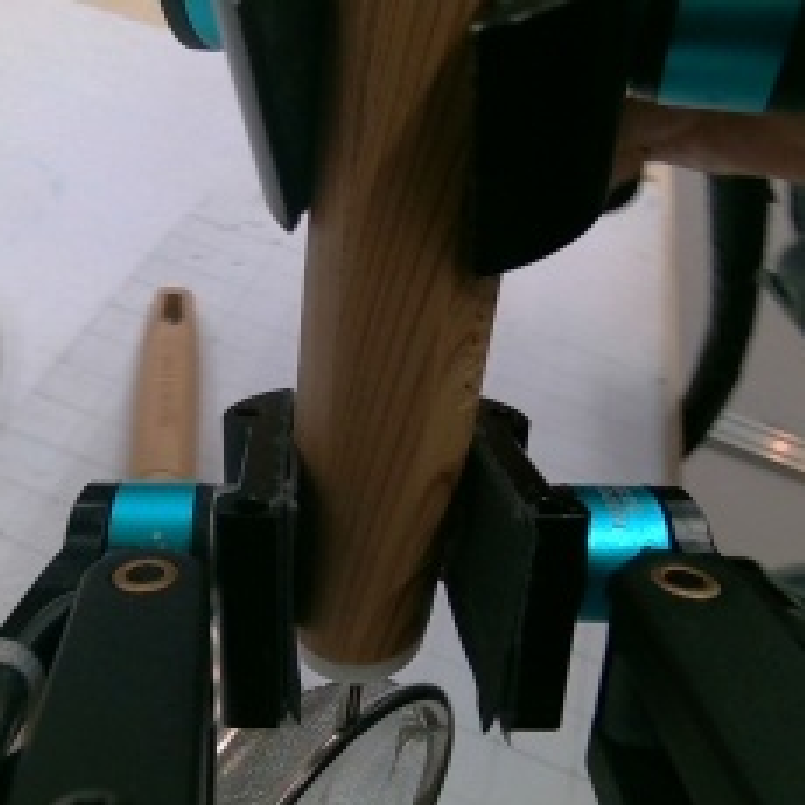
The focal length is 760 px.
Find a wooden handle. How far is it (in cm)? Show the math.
Pixel: (400, 309)
Edges: (301, 332), (487, 344)
Span in pixels = sqrt((487 - 301)^2 + (344 - 332)^2) = 186 px
Real span: about 2.1 cm
Depth = focal length * real span / span in pixels = 760 * 2.1 / 186 = 8.6 cm
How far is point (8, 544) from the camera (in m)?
0.24
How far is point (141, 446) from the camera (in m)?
0.26
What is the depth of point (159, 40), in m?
0.51
